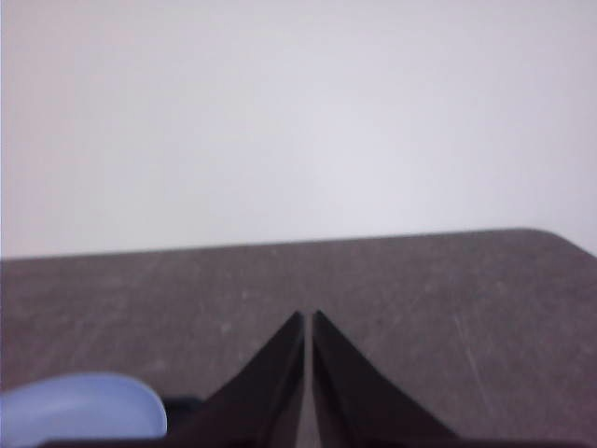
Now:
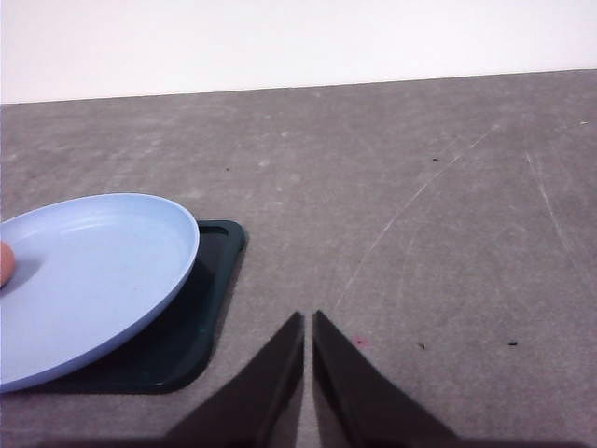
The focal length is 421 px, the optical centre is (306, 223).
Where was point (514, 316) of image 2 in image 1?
out of view
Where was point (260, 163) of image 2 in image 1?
[223, 328]
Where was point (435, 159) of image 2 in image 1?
[378, 321]
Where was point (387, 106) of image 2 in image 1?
[336, 265]
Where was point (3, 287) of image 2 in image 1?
out of view
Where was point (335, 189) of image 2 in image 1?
hidden
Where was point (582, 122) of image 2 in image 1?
[498, 283]
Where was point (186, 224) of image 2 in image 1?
[153, 408]
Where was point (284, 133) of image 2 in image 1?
[244, 295]
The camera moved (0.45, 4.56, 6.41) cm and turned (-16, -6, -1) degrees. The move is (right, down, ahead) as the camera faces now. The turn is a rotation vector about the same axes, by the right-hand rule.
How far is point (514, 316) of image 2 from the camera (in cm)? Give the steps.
Same point in image 1: out of view, so can't triangulate
Depth by eye ~ 26.6 cm
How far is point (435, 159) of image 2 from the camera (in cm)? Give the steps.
Same point in image 1: (378, 321)
Lens distortion: small
Corrected for the turn = (378, 321) rotated by (16, 6, 1) degrees = (421, 204)
Parallax in y = 204 - 159 = 45 px
Pixels from centre = 204 - 223 = -19 px
Depth = (focal length * move down - pixels from centre * move ahead) / parallax = (421 * 4.56 - (-19) * 6.41) / 45 = (1919.76 - (-121.79)) / 45 = 2041.55 / 45 = 45.4 cm
